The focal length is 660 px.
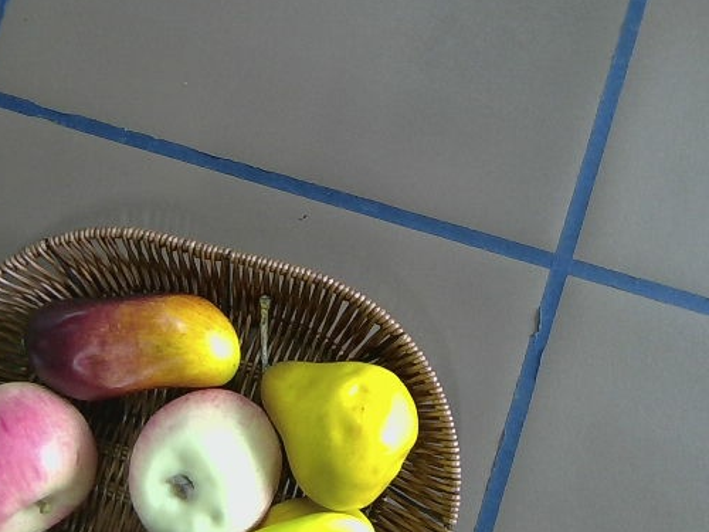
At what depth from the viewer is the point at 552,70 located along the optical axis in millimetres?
407

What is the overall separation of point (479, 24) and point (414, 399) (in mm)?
234

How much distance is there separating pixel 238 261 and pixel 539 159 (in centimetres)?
19.3

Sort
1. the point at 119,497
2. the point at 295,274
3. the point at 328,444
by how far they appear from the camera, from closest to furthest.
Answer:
the point at 328,444 → the point at 295,274 → the point at 119,497

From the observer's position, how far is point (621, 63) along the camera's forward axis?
15.98 inches

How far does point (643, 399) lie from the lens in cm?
39.8

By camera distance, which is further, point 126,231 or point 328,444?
point 126,231

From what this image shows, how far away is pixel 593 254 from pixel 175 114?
276 mm

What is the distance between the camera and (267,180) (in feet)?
1.35

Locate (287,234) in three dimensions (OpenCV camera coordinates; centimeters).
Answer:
(-4.2, -2.0, 41.0)

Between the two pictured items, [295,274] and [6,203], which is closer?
[295,274]

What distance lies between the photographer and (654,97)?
404 mm

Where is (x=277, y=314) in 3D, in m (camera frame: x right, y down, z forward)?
(-0.046, 0.029, 0.393)

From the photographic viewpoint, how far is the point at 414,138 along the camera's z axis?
1.344 ft

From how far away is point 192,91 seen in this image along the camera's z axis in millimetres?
418

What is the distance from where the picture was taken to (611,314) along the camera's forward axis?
0.40m

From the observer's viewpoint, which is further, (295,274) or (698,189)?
(698,189)

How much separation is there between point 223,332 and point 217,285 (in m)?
0.04

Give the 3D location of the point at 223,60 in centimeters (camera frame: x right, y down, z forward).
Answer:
(-8.5, -13.4, 41.8)

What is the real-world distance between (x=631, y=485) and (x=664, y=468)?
0.070 feet

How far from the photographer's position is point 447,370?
0.40m

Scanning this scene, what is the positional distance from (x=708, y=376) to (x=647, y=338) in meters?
0.04

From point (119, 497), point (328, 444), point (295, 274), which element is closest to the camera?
point (328, 444)
